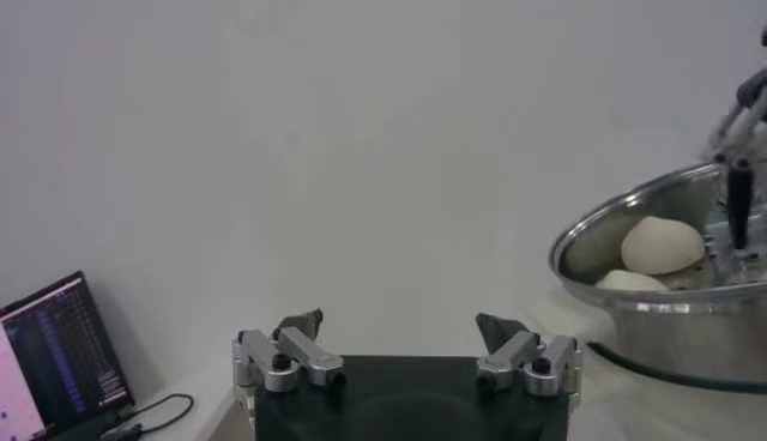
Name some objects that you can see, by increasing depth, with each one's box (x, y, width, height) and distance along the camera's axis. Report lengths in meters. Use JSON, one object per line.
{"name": "white steamed bun", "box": [596, 270, 72, 21], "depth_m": 0.351}
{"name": "white steamed bun", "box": [621, 217, 85, 57], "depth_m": 0.419}
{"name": "black laptop", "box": [0, 272, 134, 169], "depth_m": 0.684}

